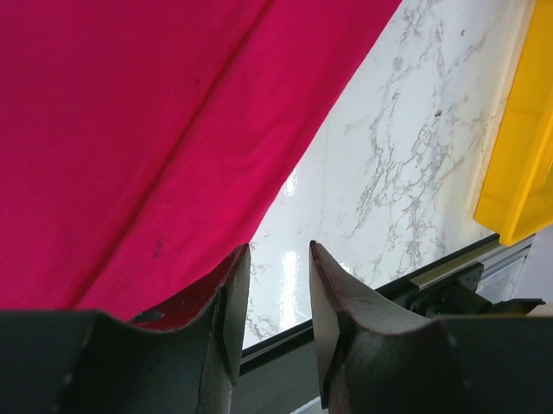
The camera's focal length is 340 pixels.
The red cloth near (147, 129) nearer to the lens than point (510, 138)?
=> Yes.
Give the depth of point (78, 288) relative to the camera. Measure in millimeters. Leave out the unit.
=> 237
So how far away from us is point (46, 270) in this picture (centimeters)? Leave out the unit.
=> 22.0
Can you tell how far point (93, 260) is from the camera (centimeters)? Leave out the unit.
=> 23.5
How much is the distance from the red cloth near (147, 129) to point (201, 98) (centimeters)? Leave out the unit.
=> 4.2
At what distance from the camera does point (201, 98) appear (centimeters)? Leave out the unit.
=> 23.1
